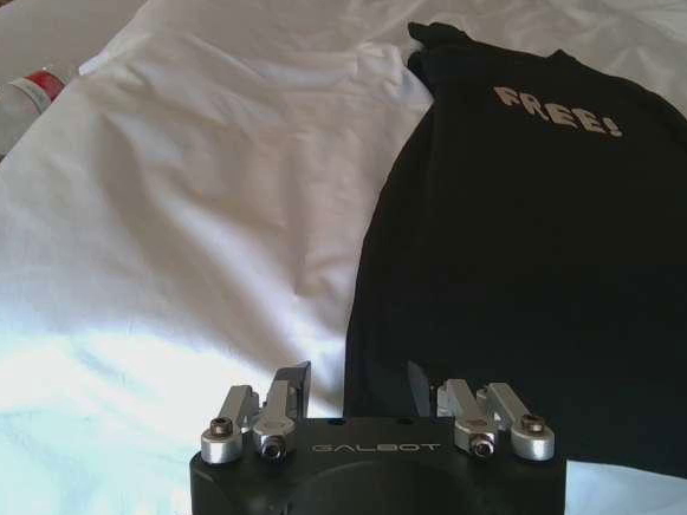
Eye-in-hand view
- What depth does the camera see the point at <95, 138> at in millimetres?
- 308 mm.
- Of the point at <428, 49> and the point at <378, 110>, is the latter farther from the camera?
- No.
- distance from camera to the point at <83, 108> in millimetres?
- 328 mm.
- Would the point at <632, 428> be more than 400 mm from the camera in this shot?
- No.
